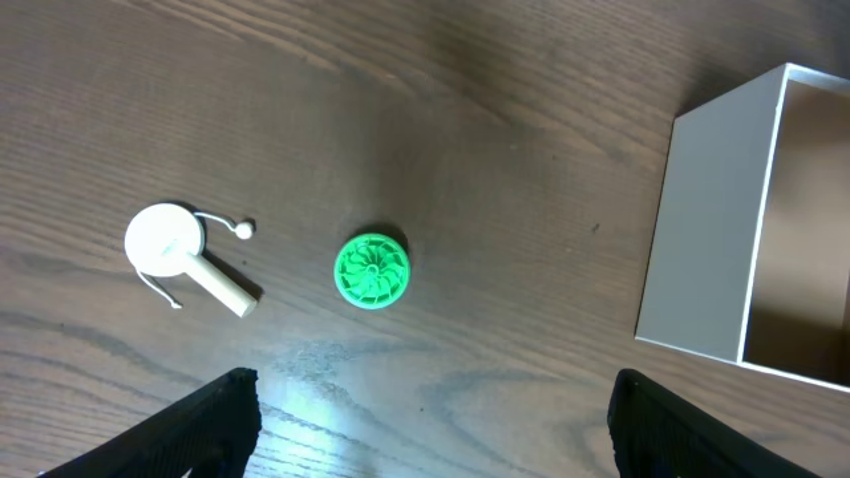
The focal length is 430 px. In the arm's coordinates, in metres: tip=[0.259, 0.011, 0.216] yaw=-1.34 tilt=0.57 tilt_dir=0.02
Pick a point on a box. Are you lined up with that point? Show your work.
Box: at (745, 304)
Going straight down, the gripper lands at: (384, 314)
Offset right in the image ≈ 0.203 m
Offset up in the image ≈ 0.013 m
Image right, in the arm's axes = (cos(yaw), sin(yaw)) = (cos(-1.34), sin(-1.34)) = (0.229, -0.973)
Image up, in the arm's axes = (-sin(yaw), cos(yaw)) = (0.973, 0.229)
Move = offset right · image right + offset up · image up = 0.203 · (0.229, -0.973) + 0.013 · (0.973, 0.229) = (0.059, -0.195) m
New position = tip + move = (0.259, 0.011) + (0.059, -0.195) = (0.318, -0.184) m
Distance to move = √(0.059² + (-0.195)²) = 0.204 m
Lined up (within 0.02 m)? 0.204 ≥ 0.02, so no
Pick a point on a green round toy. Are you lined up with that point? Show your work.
Green round toy: at (373, 264)
Going straight down, the gripper lands at: (384, 314)
Offset right in the image ≈ -0.009 m
Offset up in the image ≈ 0.035 m
Image right, in the arm's axes = (cos(yaw), sin(yaw)) = (cos(-1.34), sin(-1.34)) = (0.229, -0.973)
Image up, in the arm's axes = (-sin(yaw), cos(yaw)) = (0.973, 0.229)
Move = offset right · image right + offset up · image up = -0.009 · (0.229, -0.973) + 0.035 · (0.973, 0.229) = (0.032, 0.017) m
New position = tip + move = (0.259, 0.011) + (0.032, 0.017) = (0.291, 0.028) m
Distance to move = √(0.032² + 0.017²) = 0.036 m
Lined up (within 0.02 m)? 0.036 ≥ 0.02, so no
